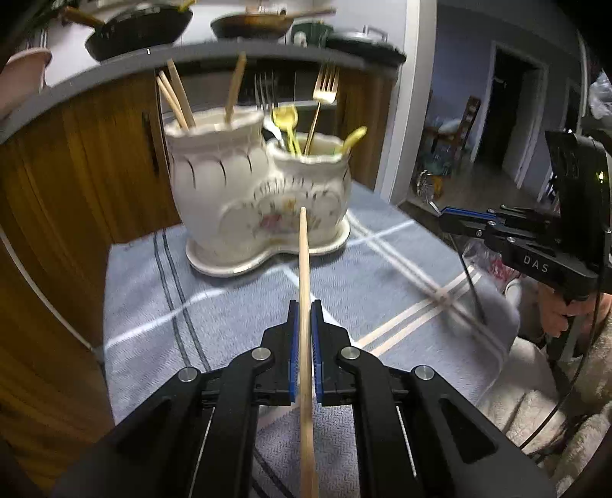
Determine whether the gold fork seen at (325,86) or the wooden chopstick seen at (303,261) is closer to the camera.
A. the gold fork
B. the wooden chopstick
B
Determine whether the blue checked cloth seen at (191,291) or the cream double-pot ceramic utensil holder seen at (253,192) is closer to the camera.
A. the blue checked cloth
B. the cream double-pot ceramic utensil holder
B
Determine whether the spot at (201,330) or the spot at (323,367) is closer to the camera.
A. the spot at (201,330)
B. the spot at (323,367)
B
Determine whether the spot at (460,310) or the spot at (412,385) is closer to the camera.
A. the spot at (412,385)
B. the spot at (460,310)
A
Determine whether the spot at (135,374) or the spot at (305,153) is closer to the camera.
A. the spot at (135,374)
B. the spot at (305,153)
A
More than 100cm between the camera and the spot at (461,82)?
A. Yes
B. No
A
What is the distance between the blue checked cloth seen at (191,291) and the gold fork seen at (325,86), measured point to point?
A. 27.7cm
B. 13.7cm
A
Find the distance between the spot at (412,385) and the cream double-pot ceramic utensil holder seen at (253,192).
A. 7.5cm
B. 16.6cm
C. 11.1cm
B
